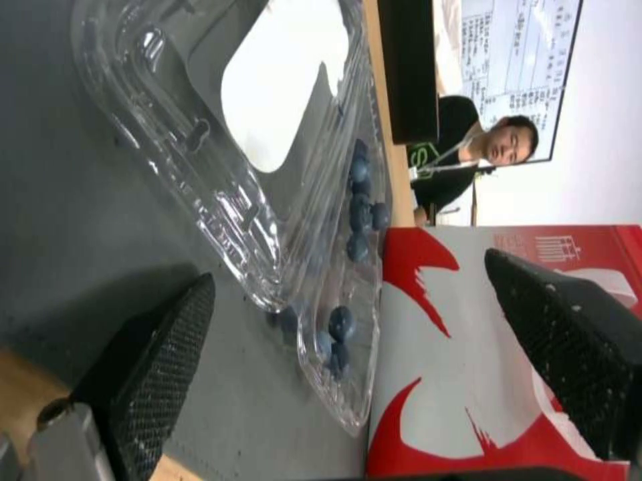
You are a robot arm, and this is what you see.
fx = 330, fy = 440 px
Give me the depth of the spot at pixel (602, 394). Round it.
The z-distance from the camera to the spot at pixel (602, 394) is 7cm.
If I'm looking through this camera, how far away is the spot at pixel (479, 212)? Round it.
The camera is separated from the spot at pixel (479, 212) by 299cm.
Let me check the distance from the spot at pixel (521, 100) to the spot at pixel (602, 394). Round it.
The spot at pixel (602, 394) lies at a distance from the spot at pixel (521, 100) of about 283cm.
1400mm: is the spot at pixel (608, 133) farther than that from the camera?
Yep
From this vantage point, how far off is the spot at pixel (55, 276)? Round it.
Along the camera's viewing axis, the spot at pixel (55, 276) is 8cm out.
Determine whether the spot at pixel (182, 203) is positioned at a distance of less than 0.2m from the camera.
Yep
